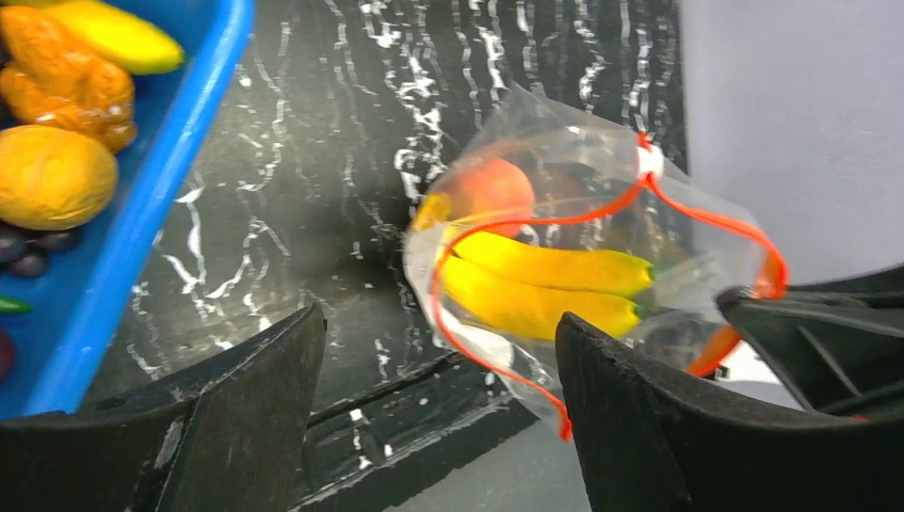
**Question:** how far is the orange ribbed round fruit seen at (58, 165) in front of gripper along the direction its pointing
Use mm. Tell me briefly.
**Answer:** Approximately 110 millimetres.

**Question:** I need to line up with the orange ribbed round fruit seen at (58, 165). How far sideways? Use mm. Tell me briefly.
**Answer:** Something like 203 millimetres left.

